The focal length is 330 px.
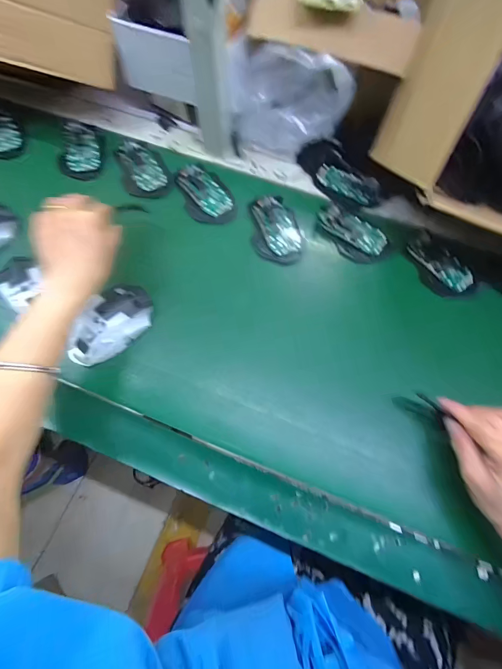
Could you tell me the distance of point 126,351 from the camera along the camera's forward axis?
0.42 metres

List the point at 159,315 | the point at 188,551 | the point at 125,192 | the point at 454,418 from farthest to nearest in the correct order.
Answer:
1. the point at 188,551
2. the point at 125,192
3. the point at 159,315
4. the point at 454,418

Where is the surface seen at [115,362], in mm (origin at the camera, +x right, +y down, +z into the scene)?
(-169, 35, 414)

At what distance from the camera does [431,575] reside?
329mm

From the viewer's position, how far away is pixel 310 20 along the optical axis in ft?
1.42

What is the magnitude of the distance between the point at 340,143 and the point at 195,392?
1.490ft

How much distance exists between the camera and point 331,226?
18.93 inches

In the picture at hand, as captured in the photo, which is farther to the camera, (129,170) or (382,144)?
(129,170)

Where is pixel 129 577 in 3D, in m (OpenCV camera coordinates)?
(-0.361, 0.721, 0.980)

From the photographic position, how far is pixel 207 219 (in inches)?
19.35

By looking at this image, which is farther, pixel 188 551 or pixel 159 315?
pixel 188 551

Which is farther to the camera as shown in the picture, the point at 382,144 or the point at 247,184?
the point at 247,184

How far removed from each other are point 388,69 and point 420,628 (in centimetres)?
79.8

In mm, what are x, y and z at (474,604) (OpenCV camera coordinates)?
(216, 261, 319)

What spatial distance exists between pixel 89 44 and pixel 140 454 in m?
0.56

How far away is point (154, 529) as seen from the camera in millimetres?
1026

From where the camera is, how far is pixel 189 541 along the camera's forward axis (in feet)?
3.09

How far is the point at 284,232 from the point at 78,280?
0.28 metres

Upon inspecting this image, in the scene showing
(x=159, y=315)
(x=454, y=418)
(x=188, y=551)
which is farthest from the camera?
(x=188, y=551)

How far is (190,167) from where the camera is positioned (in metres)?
0.50

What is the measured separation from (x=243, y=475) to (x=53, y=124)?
62.9cm

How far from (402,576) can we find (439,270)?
371 mm

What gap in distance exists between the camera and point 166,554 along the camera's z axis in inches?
36.72
